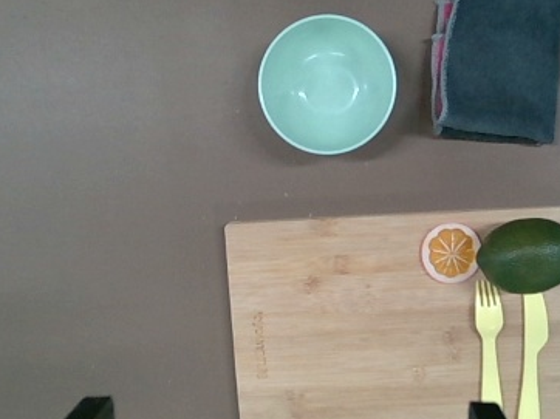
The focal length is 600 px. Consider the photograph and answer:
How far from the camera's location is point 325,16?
1.685ft

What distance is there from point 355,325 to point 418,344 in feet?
0.210

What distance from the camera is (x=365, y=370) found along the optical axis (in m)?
0.583

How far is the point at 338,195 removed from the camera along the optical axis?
57.9cm

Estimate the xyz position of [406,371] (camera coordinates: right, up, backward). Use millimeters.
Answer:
(123, -158, -578)

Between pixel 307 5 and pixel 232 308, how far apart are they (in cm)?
30.0

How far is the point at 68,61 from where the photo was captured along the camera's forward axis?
59.9cm

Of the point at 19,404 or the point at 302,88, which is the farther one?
the point at 19,404

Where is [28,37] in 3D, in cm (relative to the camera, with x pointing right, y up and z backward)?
(-24.4, 16.8, -60.2)

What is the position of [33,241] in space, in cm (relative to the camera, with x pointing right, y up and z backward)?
(-24.6, -3.2, -62.6)

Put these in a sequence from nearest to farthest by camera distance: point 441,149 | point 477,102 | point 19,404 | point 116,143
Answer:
point 477,102, point 441,149, point 116,143, point 19,404

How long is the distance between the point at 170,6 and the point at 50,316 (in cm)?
33.3

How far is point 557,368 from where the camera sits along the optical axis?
1.831 ft

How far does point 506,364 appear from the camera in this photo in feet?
1.841

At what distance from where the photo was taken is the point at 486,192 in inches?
22.04

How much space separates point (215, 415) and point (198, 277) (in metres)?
0.144

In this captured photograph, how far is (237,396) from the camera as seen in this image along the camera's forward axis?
2.019ft

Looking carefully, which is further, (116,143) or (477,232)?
(116,143)

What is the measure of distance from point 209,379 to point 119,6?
37.8cm

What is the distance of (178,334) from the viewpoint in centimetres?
61.7

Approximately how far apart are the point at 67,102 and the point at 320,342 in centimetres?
34.1

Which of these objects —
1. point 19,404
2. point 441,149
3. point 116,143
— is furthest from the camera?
point 19,404

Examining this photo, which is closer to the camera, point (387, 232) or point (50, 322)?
point (387, 232)
